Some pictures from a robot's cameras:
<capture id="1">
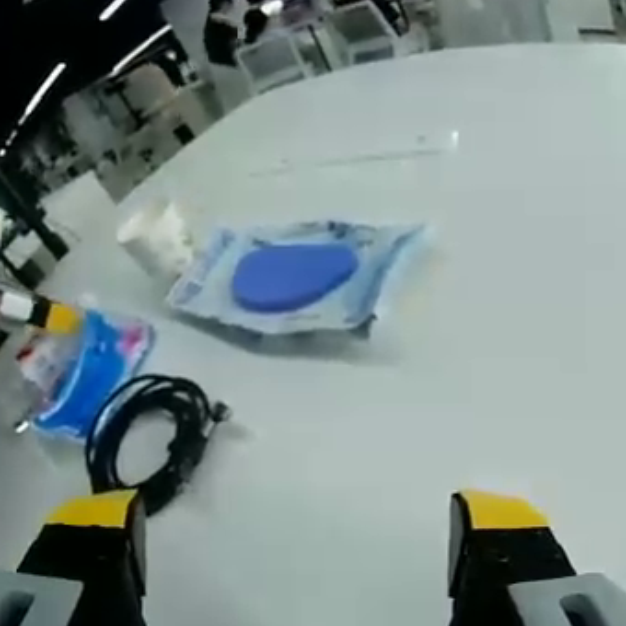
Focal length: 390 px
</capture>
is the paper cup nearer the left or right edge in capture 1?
Left.
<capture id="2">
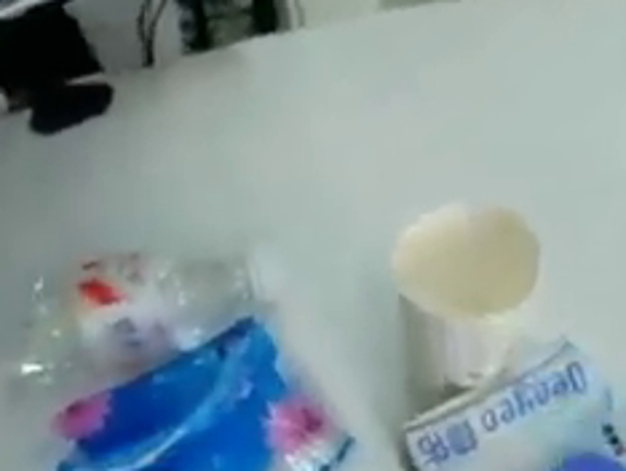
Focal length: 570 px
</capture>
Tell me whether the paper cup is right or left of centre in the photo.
Right.
